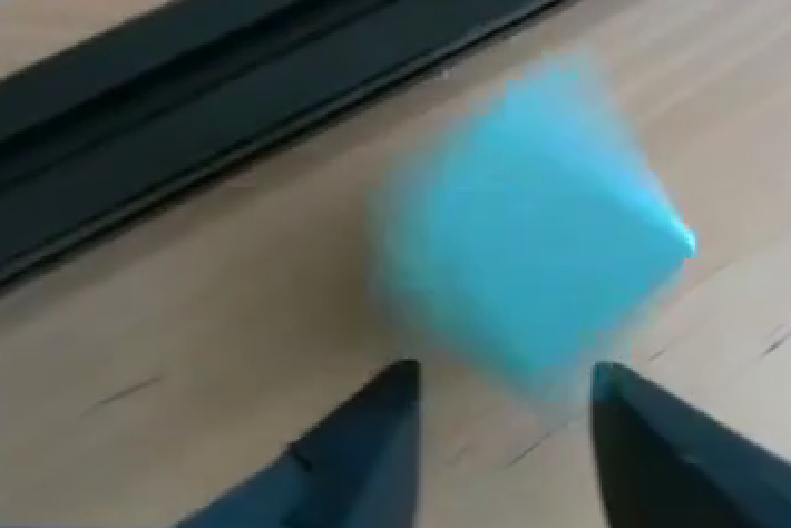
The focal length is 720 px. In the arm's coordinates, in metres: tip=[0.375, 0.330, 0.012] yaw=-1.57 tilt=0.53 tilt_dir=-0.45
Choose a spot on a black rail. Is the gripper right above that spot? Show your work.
Black rail: at (168, 112)
Spot straight below the gripper: (495, 400)
Gap right in the image ≈ -0.049 m
Gap up in the image ≈ 0.038 m
Image right, in the arm's axes = (cos(yaw), sin(yaw)) = (cos(-1.57), sin(-1.57)) = (0.001, -1.000)
Image up, in the arm's axes = (-sin(yaw), cos(yaw)) = (1.000, 0.001)
Move = gap right × image right + gap up × image up = -0.049 × (0.001, -1.000) + 0.038 × (1.000, 0.001) = (0.038, 0.049) m
Target = tip + move = (0.375, 0.330) + (0.038, 0.049) = (0.413, 0.379) m
Distance to move = √(0.038² + 0.049²) = 0.062 m
Lined up (within 0.02 m)? 0.062 ≥ 0.02, so no
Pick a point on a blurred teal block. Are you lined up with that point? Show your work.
Blurred teal block: at (535, 248)
Spot straight below the gripper: (495, 400)
Gap right in the image ≈ -0.001 m
Gap up in the image ≈ 0.021 m
Image right, in the arm's axes = (cos(yaw), sin(yaw)) = (cos(-1.57), sin(-1.57)) = (0.001, -1.000)
Image up, in the arm's axes = (-sin(yaw), cos(yaw)) = (1.000, 0.001)
Move = gap right × image right + gap up × image up = -0.001 × (0.001, -1.000) + 0.021 × (1.000, 0.001) = (0.021, 0.001) m
Target = tip + move = (0.375, 0.330) + (0.021, 0.001) = (0.396, 0.331) m
Distance to move = √(0.021² + 0.001²) = 0.021 m
Lined up (within 0.02 m)? 0.021 ≥ 0.02, so no
